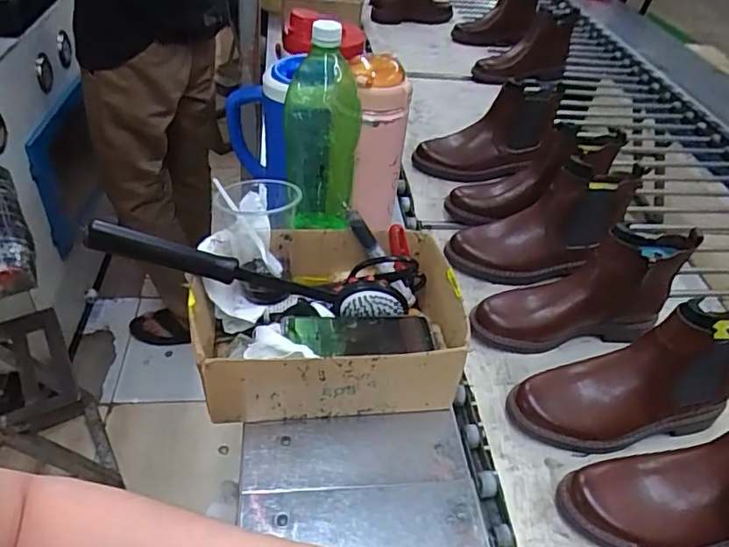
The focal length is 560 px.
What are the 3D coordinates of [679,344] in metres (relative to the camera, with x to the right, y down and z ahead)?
(0.331, 0.075, 0.591)

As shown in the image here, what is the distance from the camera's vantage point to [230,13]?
1134mm

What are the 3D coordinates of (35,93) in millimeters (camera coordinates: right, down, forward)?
(-718, -393, 1229)

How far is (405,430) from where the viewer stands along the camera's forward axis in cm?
60.9

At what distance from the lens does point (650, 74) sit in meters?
1.582

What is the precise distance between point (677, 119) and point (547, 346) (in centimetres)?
94.8

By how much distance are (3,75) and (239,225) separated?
800mm

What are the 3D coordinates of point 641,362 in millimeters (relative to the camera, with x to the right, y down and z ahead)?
(305, 98, 619)

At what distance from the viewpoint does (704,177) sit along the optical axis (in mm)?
1154

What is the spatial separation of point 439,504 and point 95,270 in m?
1.228

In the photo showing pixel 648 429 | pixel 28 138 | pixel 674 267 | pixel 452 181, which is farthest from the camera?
pixel 28 138

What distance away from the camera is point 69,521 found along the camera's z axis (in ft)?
1.000

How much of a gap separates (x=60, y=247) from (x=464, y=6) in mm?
1433

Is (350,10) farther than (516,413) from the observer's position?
Yes

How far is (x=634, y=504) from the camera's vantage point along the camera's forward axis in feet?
1.828

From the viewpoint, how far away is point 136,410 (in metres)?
1.421

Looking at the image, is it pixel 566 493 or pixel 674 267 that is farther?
pixel 674 267

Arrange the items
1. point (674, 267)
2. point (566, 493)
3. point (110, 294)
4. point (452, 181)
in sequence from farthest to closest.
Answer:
point (110, 294) > point (452, 181) > point (674, 267) > point (566, 493)

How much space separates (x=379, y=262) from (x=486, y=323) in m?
0.175

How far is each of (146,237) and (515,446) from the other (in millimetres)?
461

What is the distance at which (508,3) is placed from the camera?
158.7 centimetres

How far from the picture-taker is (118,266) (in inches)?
61.55

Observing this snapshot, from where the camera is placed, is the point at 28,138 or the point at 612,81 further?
the point at 612,81
